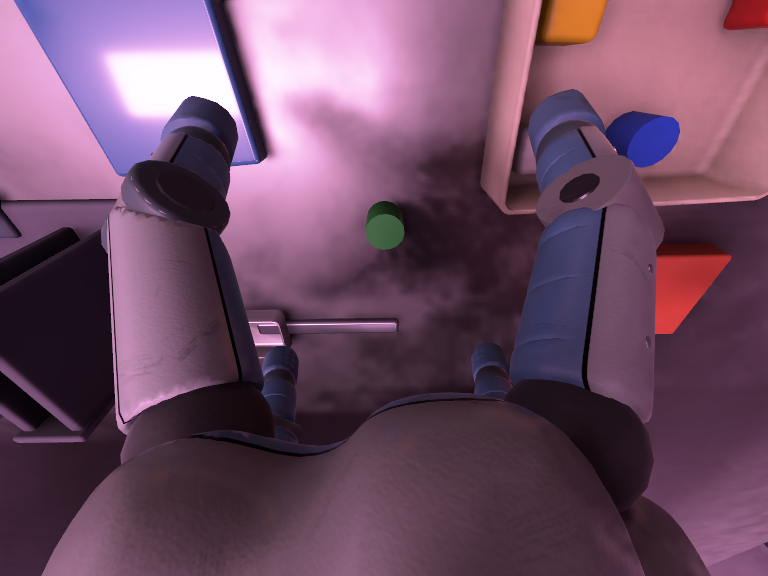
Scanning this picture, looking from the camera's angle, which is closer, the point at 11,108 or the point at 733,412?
the point at 11,108

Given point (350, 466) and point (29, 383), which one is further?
point (29, 383)

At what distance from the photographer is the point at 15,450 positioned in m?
0.415

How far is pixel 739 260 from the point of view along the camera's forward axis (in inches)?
9.57

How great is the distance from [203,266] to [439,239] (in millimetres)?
189

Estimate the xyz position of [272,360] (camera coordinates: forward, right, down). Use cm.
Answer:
(17.8, -6.6, 4.3)

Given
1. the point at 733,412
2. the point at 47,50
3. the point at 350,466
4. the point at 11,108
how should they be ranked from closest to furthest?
the point at 350,466 < the point at 47,50 < the point at 11,108 < the point at 733,412

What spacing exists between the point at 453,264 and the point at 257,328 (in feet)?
0.601

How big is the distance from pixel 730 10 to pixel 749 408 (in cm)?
45.9

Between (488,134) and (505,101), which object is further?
(488,134)

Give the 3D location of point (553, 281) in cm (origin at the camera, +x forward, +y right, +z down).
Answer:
(6.0, 3.4, -0.1)

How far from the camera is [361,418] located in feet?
1.232

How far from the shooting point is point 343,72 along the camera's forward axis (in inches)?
6.59

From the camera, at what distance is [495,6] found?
0.152m

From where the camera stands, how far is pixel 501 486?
0.090ft

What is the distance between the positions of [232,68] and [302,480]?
0.627ft

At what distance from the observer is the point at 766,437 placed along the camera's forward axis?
0.414 meters

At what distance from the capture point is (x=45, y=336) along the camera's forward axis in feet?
0.558

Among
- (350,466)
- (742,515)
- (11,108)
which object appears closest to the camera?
(350,466)

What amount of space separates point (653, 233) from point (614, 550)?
0.068m

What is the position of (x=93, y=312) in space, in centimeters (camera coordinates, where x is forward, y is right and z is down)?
(19.8, -19.3, 1.6)

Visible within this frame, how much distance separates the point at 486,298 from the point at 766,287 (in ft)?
0.793

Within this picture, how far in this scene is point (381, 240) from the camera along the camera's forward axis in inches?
7.98
